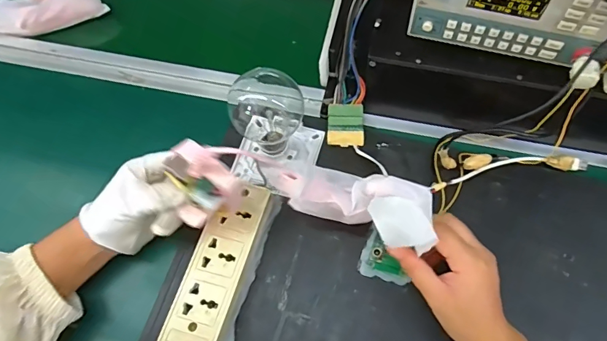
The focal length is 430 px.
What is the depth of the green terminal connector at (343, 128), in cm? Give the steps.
Opposite edges: (345, 104), (345, 147)
Physical size ≈ 5.0 cm
Apparent size = 147 - 104 = 43 px
Depth = focal length · physical size / apparent size = 430 · 5.0 / 43 = 50.0 cm
